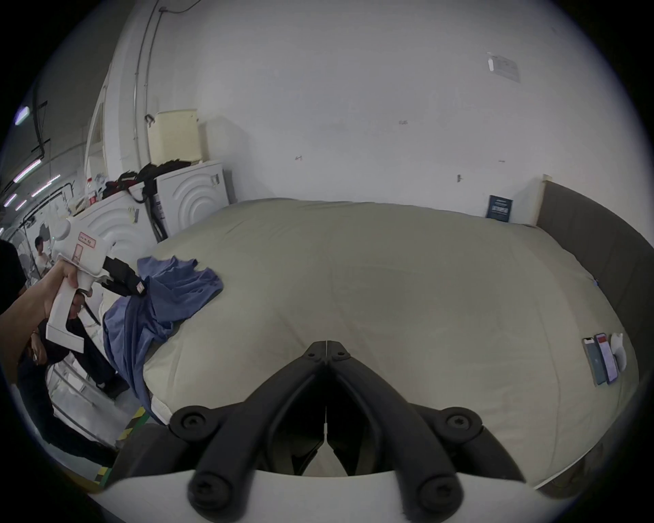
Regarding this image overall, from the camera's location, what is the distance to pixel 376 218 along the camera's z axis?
77.3 cm

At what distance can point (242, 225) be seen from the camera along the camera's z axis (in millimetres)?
795

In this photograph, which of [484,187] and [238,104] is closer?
[484,187]

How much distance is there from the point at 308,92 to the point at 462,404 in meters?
1.442

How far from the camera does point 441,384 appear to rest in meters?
0.208

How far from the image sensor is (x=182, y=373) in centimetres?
22.7

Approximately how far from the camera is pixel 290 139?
1074mm

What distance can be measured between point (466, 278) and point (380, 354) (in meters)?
0.310

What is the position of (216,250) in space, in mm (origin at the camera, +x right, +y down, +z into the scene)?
(-386, -41, 604)

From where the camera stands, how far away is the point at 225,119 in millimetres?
1107

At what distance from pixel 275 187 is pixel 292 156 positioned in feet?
0.858

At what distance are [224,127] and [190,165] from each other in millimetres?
466

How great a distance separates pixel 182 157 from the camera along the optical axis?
1.026 metres

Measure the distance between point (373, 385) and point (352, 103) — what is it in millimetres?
1232

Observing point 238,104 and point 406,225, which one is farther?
point 238,104

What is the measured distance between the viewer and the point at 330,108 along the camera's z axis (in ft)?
2.955

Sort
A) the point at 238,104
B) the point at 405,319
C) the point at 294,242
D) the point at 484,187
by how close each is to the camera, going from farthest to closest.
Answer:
the point at 238,104 > the point at 484,187 > the point at 294,242 > the point at 405,319

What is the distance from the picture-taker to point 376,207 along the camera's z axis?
3.040 feet

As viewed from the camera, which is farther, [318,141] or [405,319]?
[318,141]

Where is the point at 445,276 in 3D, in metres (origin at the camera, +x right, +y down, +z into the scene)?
(0.286, 0.037, 0.410)

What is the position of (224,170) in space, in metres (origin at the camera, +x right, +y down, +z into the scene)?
(-0.859, -0.762, 1.358)

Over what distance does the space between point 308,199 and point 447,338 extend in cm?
117.2

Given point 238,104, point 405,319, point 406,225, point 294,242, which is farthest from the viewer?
point 238,104
